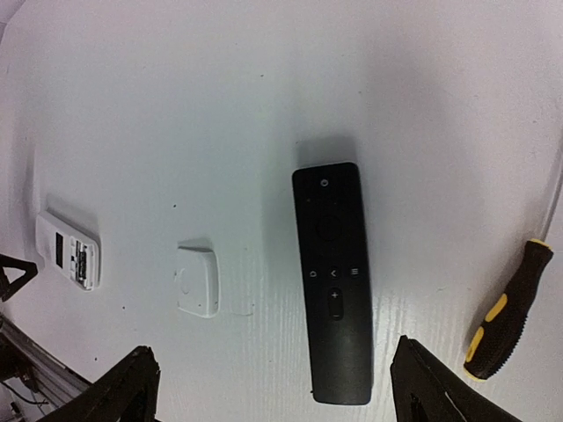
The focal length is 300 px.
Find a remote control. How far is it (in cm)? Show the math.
Position in the image: (327, 191)
Opposite edges: (304, 288), (369, 282)
Apparent span = √((369 − 304)² + (288 − 282)²) = 65 px
Actual span ≈ 3.8 cm
Depth = focal length × actual span ÷ apparent span = 300 × 3.8 ÷ 65 = 17.5 cm
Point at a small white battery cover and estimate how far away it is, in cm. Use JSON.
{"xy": [196, 279], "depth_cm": 21.0}
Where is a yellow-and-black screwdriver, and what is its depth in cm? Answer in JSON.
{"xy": [497, 336], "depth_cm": 12.2}
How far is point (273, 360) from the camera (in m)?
0.195
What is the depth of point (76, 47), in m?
0.285
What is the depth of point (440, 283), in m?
0.153
